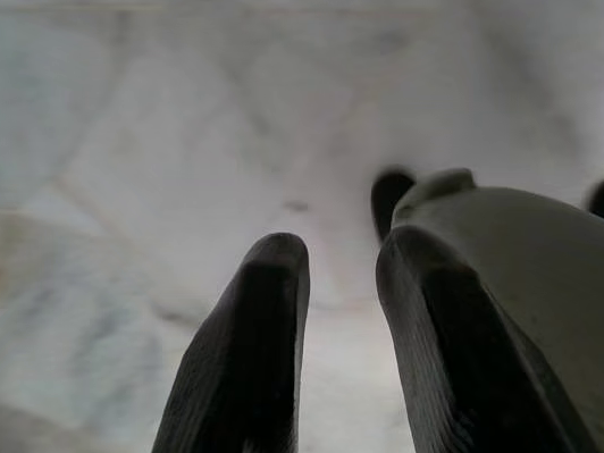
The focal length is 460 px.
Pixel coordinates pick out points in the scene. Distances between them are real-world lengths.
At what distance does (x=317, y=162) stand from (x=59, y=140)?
0.489 metres

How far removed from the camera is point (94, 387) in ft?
2.763

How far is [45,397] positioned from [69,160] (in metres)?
0.442

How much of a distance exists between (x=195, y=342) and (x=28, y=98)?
92.4 centimetres

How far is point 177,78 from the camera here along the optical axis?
772 mm

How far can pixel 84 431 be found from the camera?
0.859 m

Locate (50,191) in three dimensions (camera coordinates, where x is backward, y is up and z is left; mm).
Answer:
(-835, 63, 452)

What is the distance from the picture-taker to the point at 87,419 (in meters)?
0.854

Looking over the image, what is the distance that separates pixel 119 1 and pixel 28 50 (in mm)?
193

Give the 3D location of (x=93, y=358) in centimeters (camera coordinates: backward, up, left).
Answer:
(-83.6, -23.6, 37.3)

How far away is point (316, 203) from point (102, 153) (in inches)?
16.08

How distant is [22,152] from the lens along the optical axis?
0.843 meters

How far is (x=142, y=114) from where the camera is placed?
0.793m

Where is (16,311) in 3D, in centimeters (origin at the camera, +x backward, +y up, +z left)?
(-86.2, -15.7, 52.7)

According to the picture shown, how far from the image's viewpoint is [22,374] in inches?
34.39

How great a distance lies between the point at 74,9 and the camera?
812 mm

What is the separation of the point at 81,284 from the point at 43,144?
0.854 feet

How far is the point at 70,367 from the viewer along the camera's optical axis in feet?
2.786
